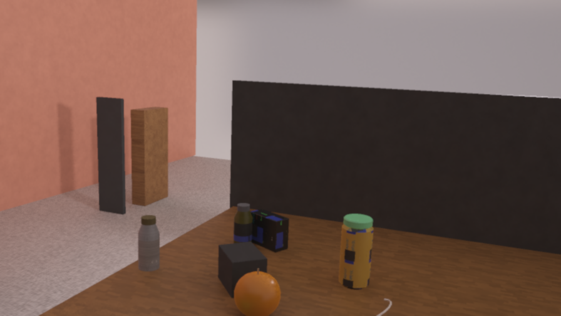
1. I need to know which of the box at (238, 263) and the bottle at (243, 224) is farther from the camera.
bottle
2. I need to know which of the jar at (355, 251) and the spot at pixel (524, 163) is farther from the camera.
spot at pixel (524, 163)
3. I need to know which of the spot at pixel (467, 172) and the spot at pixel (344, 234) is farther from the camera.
spot at pixel (467, 172)
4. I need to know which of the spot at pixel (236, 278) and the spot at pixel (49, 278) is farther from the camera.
spot at pixel (49, 278)
